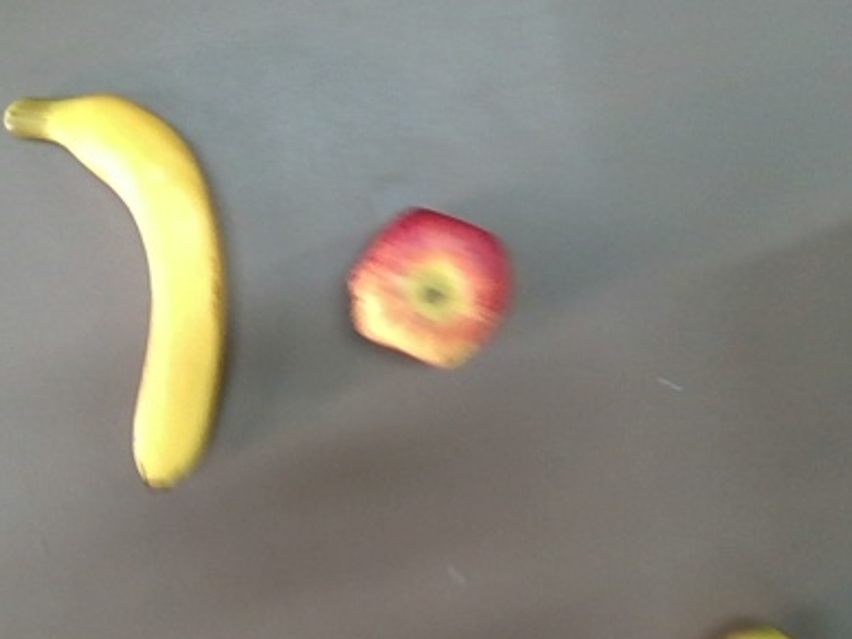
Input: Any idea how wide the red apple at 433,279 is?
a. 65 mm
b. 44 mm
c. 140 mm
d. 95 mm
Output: a
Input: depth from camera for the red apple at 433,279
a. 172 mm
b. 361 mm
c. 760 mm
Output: b
